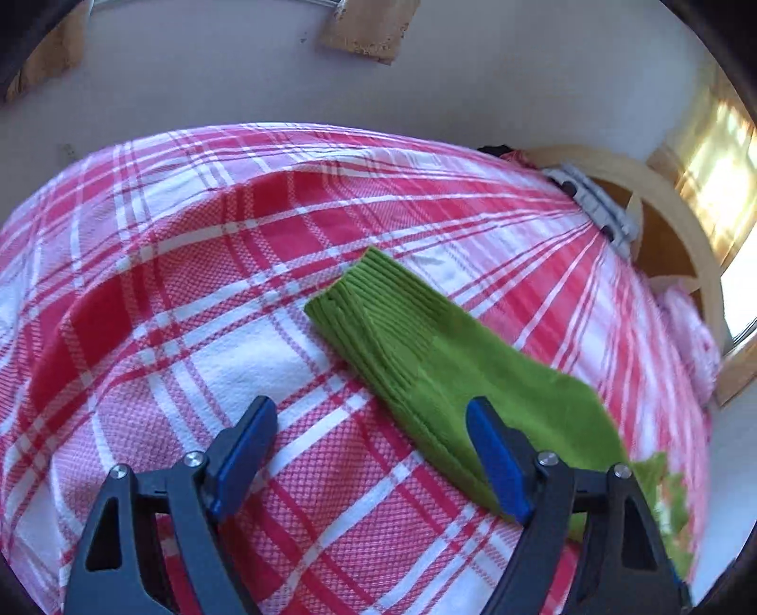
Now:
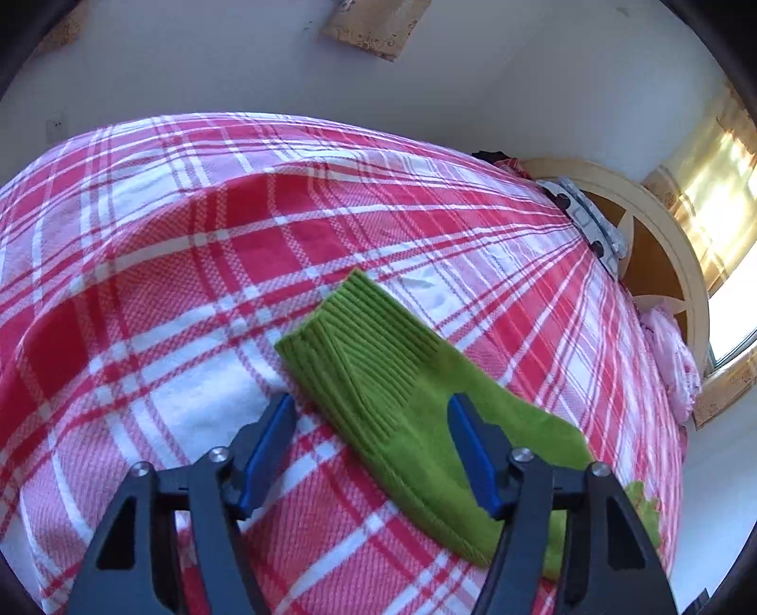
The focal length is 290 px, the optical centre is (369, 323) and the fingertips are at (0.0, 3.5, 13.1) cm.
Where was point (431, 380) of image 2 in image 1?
[447, 341]
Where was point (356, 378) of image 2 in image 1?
[380, 336]
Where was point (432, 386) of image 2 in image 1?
[448, 346]
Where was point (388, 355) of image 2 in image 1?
[406, 318]
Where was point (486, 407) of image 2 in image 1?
[501, 365]
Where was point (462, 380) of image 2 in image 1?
[477, 343]
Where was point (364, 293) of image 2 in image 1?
[381, 266]
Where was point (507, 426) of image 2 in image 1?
[523, 385]
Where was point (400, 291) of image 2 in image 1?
[414, 267]
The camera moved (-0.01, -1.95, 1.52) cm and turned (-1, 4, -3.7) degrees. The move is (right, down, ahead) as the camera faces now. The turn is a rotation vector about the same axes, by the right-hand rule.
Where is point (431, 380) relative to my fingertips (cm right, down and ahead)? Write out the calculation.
Same point in image 1: (447, 341)
Lens distortion: small
With the camera's turn undone = (447, 341) rotated by (1, -4, 3.7) degrees = (424, 340)
Shift in y = 340 − 380 = -40 px
Pixels from centre = 340 − 323 = 17 px
Depth = (focal length × move down − pixels from centre × move ahead) ÷ shift = (290 × (-1.95) − 17 × 1.52) ÷ (-40) = (-565.5 − 25.84) ÷ (-40) = -591.34 ÷ (-40) = 14.8 cm
Right of the camera = (x − centre x) × depth ÷ focal length = (431 − 369) × 14.8 ÷ 290 = 3.2 cm
Down from the camera = (y − centre y) × depth ÷ focal length = (380 − 323) × 14.8 ÷ 290 = 2.9 cm
Offset = (right, down, depth) − fingertips = (3.2, 2.9, 14.8) − (0.0, 3.5, 13.1) = (3.2, -0.6, 1.7) cm
Between the fingers? no
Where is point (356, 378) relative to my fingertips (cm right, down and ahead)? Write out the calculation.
Same point in image 1: (380, 336)
Lens distortion: small
With the camera's turn undone = (380, 336) rotated by (1, -4, 3.7) degrees = (359, 331)
Shift in y = 331 − 378 = -47 px
Pixels from centre = 331 − 323 = 8 px
Depth = (focal length × move down − pixels from centre × move ahead) ÷ shift = (290 × (-1.95) − 8 × 1.52) ÷ (-47) = (-565.5 − 12.16) ÷ (-47) = -577.66 ÷ (-47) = 12.3 cm
Right of the camera = (x − centre x) × depth ÷ focal length = (356 − 369) × 12.3 ÷ 290 = -0.6 cm
Down from the camera = (y − centre y) × depth ÷ focal length = (378 − 323) × 12.3 ÷ 290 = 2.3 cm
Offset = (right, down, depth) − fingertips = (-0.6, 2.3, 12.3) − (0.0, 3.5, 13.1) = (-0.6, -1.2, -0.8) cm
Between the fingers? maybe
